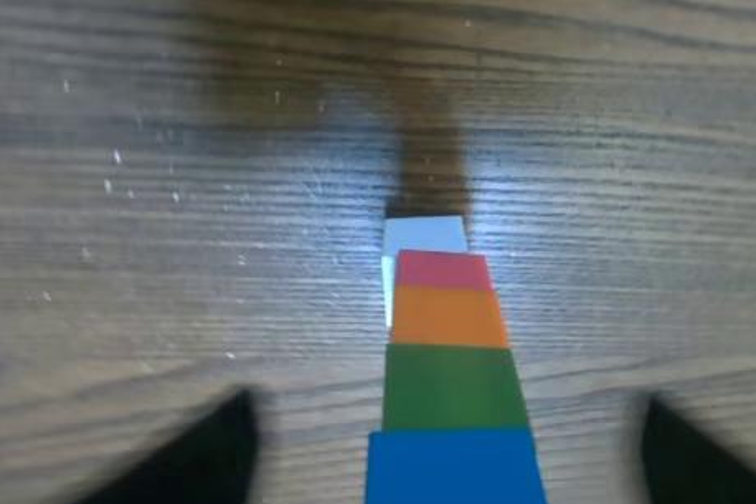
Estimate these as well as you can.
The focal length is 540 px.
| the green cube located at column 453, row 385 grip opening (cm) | 2.3 |
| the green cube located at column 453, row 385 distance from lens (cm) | 9.2 |
